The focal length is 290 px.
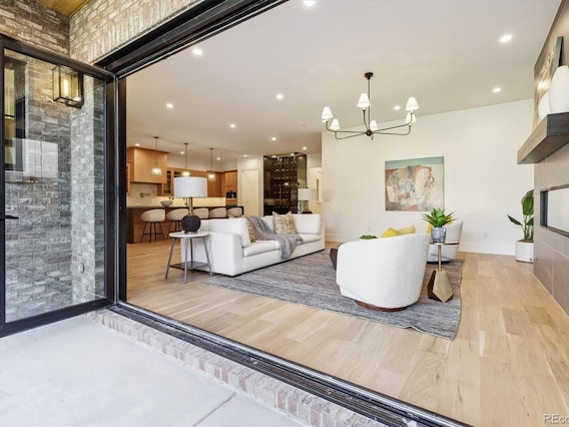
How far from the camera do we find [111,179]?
2.69 metres

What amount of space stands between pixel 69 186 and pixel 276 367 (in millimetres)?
2395

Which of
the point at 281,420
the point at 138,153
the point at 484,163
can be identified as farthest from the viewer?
the point at 138,153

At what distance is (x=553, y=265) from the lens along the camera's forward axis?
2992 millimetres

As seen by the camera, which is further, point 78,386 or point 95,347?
point 95,347

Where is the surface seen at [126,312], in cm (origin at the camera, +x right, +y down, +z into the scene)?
(-135, 85, 253)

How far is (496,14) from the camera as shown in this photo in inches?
108

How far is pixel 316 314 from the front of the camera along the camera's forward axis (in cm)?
263

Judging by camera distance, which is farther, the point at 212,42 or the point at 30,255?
the point at 212,42

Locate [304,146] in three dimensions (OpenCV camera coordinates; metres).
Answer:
(0.60, -2.04, 8.96)

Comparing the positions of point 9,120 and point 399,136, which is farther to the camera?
point 399,136

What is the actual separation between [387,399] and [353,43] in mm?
3293

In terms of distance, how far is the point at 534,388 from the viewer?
1.55m

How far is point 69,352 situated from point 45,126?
1.85m

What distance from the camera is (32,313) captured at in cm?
226

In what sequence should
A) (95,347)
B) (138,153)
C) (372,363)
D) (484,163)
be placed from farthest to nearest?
(138,153) → (484,163) → (95,347) → (372,363)

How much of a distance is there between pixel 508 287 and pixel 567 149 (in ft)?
5.41

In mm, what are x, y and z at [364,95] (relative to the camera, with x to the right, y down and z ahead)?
(1004, -1480, 3679)

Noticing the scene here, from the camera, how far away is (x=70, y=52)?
287 cm

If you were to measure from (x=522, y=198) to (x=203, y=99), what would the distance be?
5.76 m

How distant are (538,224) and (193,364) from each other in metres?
4.34

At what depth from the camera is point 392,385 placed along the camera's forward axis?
1585 mm

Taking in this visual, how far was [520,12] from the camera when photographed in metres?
2.74
